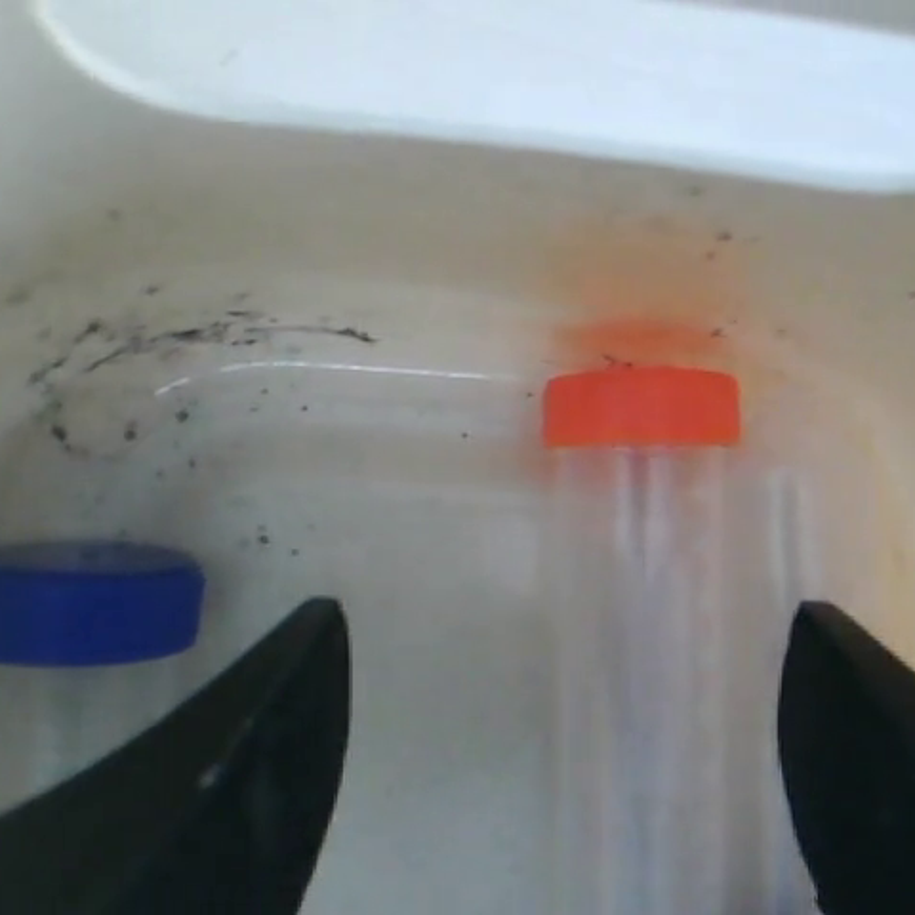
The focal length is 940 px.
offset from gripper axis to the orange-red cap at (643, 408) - Right by 1cm, up by 2cm
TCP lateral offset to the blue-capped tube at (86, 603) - Left by 7cm
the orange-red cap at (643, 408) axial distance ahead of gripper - 3cm
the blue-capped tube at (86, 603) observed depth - 13cm
